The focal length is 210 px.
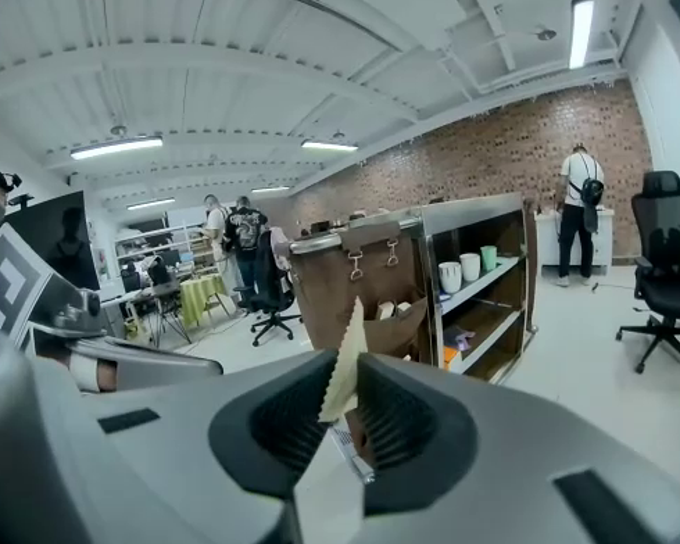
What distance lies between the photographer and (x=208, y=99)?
1.848 meters

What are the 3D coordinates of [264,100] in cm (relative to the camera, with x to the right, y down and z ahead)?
(-104.5, -226.6, 218.9)

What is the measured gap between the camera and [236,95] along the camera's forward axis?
1.925 meters

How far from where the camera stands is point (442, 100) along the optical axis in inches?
102.94

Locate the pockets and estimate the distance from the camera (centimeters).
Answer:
[396,319], 45.6 centimeters

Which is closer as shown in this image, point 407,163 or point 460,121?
point 460,121

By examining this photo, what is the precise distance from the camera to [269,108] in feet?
7.990

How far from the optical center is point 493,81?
66.60 inches

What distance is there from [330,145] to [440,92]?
2.038 m

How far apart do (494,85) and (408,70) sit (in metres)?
1.228

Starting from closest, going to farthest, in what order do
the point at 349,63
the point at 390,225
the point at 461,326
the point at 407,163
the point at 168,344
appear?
the point at 390,225 → the point at 461,326 → the point at 349,63 → the point at 168,344 → the point at 407,163

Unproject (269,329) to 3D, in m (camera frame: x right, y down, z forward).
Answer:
(-0.822, 0.685, 2.395)

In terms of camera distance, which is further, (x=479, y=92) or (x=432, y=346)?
(x=479, y=92)

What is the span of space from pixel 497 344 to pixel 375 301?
1071 millimetres

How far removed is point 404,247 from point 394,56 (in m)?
2.551

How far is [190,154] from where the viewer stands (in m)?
3.104

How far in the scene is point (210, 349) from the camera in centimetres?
211.2

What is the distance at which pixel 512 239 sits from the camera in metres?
0.850

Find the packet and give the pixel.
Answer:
(346, 361)
